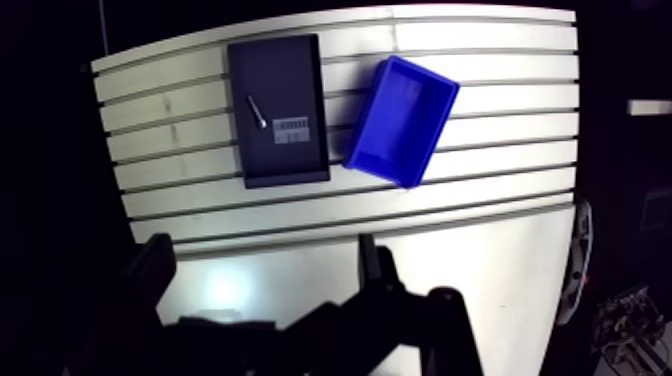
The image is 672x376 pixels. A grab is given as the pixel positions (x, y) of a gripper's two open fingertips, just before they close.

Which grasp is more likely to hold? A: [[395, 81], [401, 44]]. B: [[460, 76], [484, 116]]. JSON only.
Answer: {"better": "A", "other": "misses"}

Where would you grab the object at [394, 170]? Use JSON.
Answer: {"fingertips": [[416, 110], [443, 148]]}

